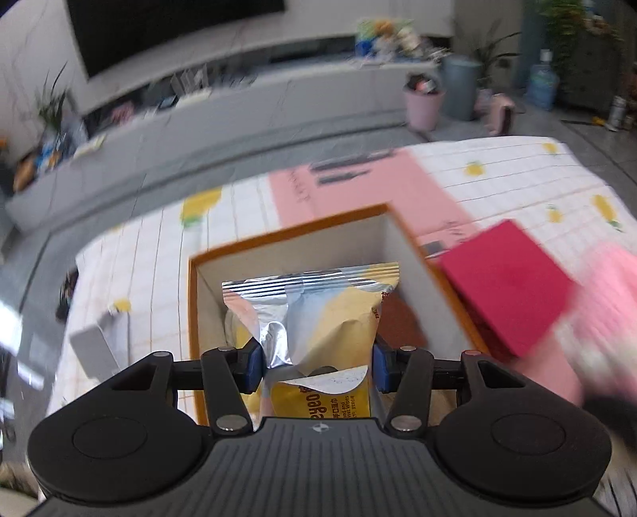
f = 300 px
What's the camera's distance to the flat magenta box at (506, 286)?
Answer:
about 18.3 centimetres
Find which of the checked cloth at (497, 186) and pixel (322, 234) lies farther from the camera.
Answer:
the checked cloth at (497, 186)
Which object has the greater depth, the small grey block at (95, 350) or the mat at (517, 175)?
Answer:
the mat
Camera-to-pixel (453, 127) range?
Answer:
about 139.3 centimetres
